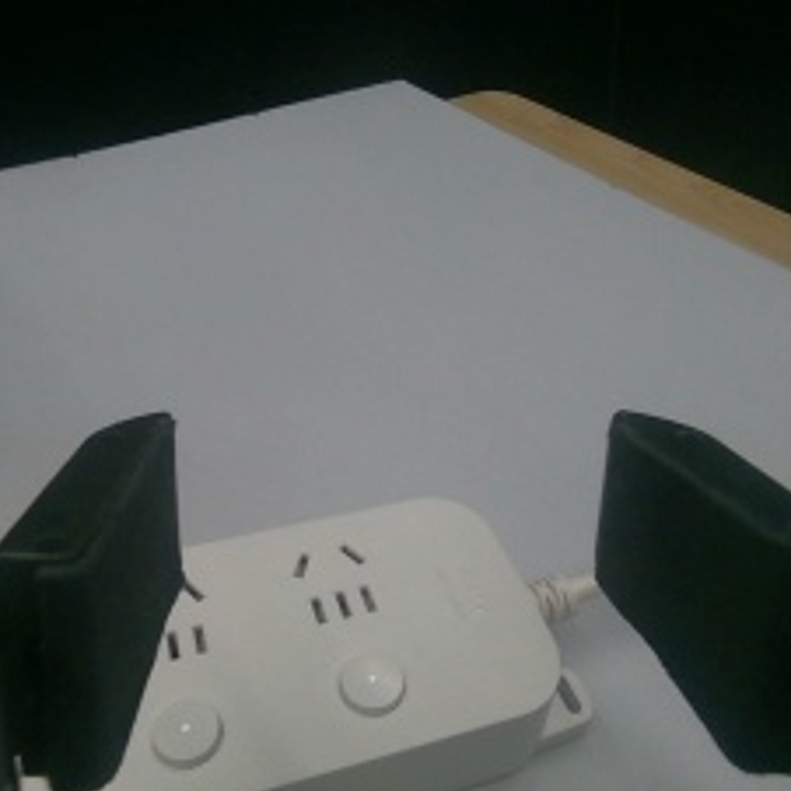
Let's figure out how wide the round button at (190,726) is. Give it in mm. around 15 mm
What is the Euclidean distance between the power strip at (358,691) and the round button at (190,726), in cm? around 3.7 cm
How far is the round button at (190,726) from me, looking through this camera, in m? around 0.163 m
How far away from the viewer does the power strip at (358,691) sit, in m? around 0.170 m
